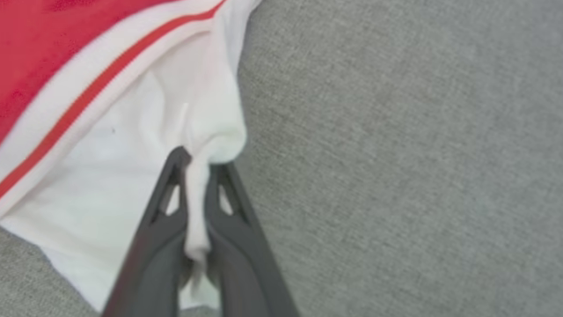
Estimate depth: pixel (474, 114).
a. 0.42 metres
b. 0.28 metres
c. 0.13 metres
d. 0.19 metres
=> d
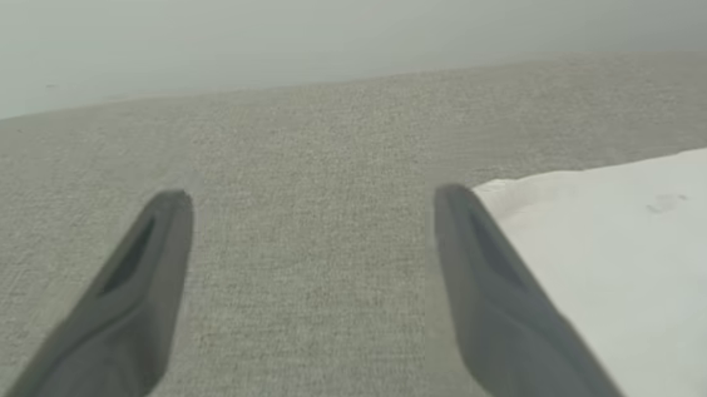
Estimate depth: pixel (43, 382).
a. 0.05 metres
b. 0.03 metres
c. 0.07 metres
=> c
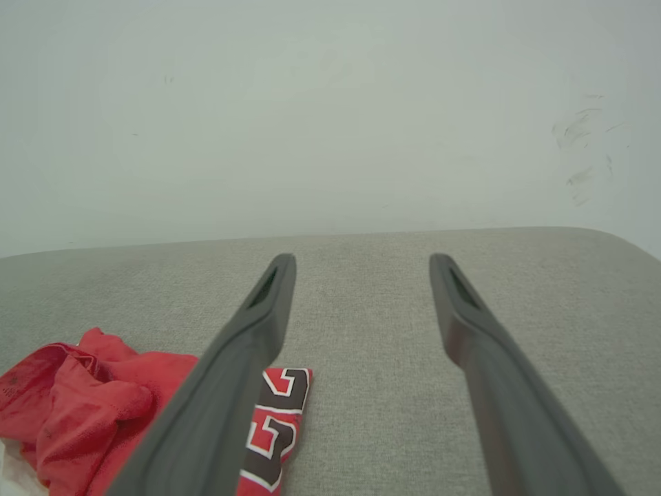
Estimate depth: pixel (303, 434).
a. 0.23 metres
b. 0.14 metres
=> a
